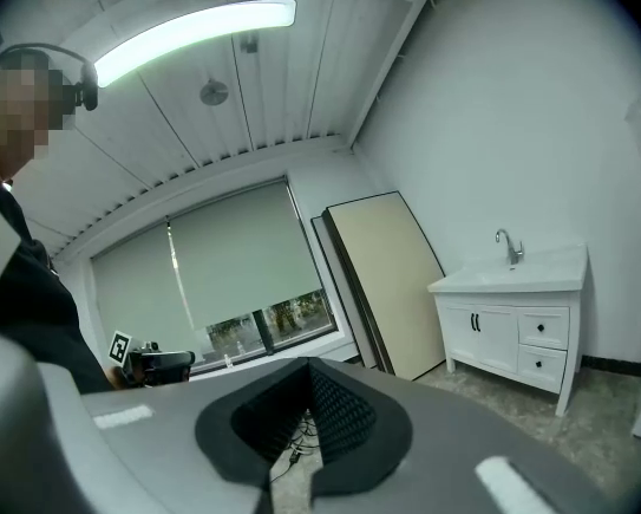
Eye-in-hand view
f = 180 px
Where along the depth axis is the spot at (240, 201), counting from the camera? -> 2.25 m
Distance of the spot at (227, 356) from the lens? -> 1.83 m
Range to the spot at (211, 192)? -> 2.11 m
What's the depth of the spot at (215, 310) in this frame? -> 1.97 m
